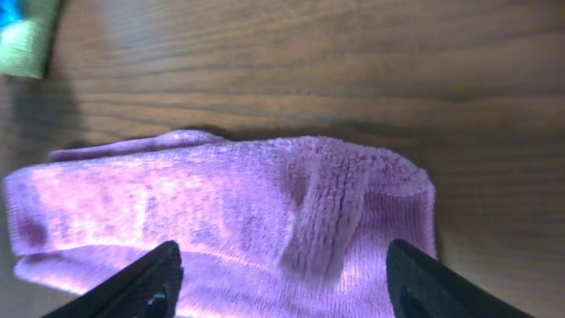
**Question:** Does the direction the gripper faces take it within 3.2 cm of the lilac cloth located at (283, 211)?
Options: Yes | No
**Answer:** Yes

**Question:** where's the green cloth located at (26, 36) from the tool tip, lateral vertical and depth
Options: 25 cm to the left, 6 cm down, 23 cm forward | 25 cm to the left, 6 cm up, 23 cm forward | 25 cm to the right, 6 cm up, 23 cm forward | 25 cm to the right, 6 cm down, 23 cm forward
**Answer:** 25 cm to the left, 6 cm up, 23 cm forward

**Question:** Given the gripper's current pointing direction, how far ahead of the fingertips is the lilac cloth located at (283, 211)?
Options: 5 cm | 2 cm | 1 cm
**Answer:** 5 cm

